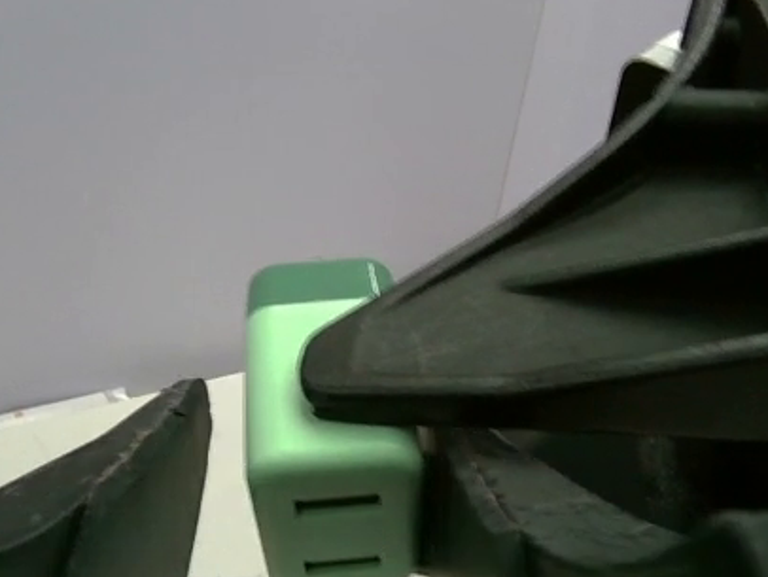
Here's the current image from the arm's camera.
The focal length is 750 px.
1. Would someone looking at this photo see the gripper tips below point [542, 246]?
yes
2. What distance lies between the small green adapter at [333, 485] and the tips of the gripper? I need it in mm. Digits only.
46
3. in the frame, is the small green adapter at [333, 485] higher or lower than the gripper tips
lower
